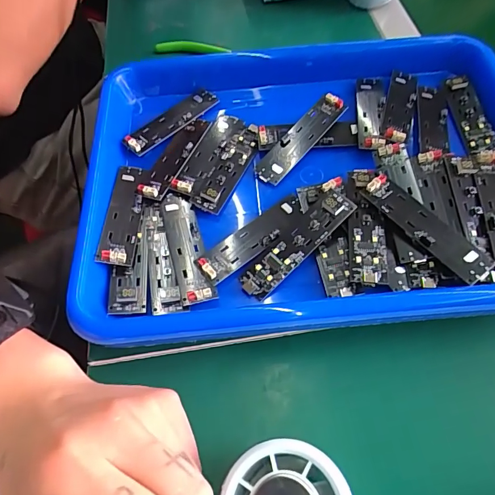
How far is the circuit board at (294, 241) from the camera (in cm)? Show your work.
Edges: (244, 293), (345, 196)
True size ≈ 9.4 cm
Apparent size = √((345 - 244)² + (293 - 196)²) = 140 px
Focal length ≈ 400 px
Depth = focal length · true size / apparent size = 400 · 9.4 / 140 = 26.9 cm
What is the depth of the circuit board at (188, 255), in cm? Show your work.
Edges: (171, 193), (201, 302)
True size ≈ 7.8 cm
Apparent size = √((201 - 171)² + (302 - 193)²) = 113 px
Depth = focal length · true size / apparent size = 400 · 7.8 / 113 = 27.6 cm
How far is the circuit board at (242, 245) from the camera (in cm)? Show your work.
Edges: (202, 273), (299, 206)
True size ≈ 8.2 cm
Apparent size = √((299 - 202)² + (273 - 206)²) = 118 px
Depth = focal length · true size / apparent size = 400 · 8.2 / 118 = 27.8 cm
